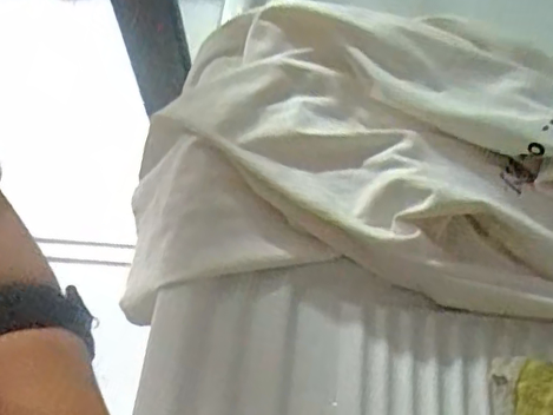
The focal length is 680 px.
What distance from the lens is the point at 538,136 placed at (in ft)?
1.382

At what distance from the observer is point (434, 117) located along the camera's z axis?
0.452 meters

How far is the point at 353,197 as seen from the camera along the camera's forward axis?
43.4cm

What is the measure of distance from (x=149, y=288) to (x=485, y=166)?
228 millimetres

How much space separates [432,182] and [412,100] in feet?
0.235

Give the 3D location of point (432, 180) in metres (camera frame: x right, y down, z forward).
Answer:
(0.096, -0.016, 0.419)

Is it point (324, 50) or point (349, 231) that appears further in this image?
point (324, 50)

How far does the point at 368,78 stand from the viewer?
479 mm

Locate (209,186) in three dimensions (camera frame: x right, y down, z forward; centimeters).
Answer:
(-4.3, -1.3, 45.1)

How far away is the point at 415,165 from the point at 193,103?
0.546 feet

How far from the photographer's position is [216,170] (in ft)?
1.495

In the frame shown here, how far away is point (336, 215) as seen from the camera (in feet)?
1.389

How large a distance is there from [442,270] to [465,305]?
0.113ft

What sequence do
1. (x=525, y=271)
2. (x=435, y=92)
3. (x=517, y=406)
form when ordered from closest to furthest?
(x=517, y=406) < (x=525, y=271) < (x=435, y=92)

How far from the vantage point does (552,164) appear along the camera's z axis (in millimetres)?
427

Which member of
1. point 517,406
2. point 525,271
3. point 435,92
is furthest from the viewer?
point 435,92

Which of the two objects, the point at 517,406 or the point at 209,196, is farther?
the point at 209,196

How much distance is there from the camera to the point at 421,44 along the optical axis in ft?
1.549

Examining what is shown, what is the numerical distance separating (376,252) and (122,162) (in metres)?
1.734

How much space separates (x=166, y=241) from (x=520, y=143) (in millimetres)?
231

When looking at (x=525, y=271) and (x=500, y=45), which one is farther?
(x=500, y=45)

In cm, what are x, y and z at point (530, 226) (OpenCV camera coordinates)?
(15.5, 1.2, 41.1)

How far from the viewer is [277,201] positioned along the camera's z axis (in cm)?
44.6
